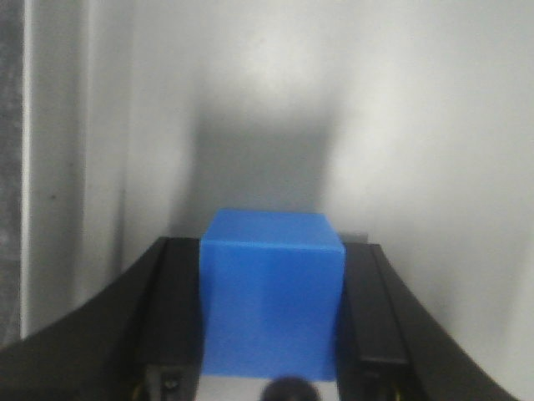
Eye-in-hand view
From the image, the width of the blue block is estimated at 3.5 cm.
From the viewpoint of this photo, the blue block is 10.4 cm away.
